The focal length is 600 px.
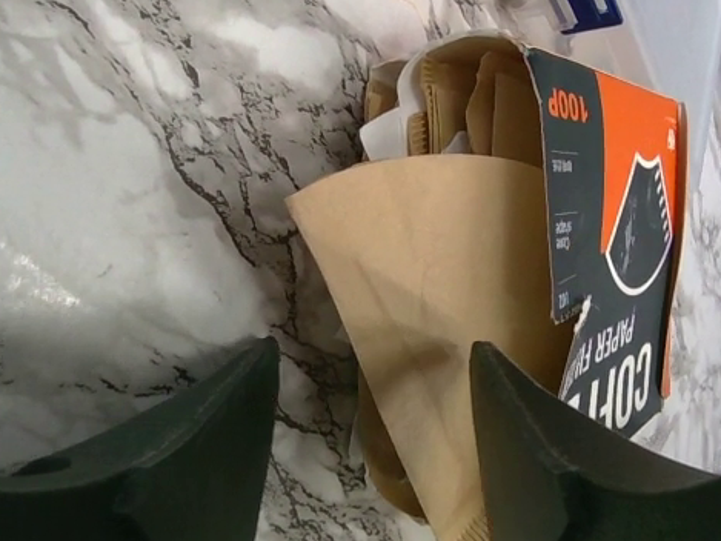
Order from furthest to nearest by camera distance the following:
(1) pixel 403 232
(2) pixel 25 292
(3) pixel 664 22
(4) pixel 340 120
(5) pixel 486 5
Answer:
(3) pixel 664 22 → (5) pixel 486 5 → (4) pixel 340 120 → (1) pixel 403 232 → (2) pixel 25 292

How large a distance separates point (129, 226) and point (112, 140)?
0.68 inches

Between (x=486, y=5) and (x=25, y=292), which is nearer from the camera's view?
(x=25, y=292)

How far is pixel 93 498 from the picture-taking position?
0.190 feet

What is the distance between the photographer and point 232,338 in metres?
0.148

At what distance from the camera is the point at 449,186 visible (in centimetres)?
14.7

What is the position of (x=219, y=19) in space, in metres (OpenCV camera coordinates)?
(-0.032, -0.057, 0.140)

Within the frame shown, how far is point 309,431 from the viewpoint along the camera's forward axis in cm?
16.9

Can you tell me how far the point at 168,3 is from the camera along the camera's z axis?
130 mm

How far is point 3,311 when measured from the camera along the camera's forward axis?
11.0 cm

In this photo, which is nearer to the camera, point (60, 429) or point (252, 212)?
point (60, 429)

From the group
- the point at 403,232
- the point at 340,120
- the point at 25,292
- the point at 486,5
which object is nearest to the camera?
the point at 25,292

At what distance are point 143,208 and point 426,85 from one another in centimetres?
8.4

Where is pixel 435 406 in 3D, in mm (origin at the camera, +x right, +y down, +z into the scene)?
(20, 35, 154)

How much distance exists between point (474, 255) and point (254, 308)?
0.057 meters

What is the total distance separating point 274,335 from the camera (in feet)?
0.517

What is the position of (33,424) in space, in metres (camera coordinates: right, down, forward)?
(-0.061, 0.029, 0.115)

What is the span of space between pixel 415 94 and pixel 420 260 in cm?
5.3

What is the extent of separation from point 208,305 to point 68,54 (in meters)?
0.058

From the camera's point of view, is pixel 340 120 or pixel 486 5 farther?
pixel 486 5

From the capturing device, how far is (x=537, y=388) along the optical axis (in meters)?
0.107

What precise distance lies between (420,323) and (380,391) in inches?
0.76

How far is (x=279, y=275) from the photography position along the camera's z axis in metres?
0.158
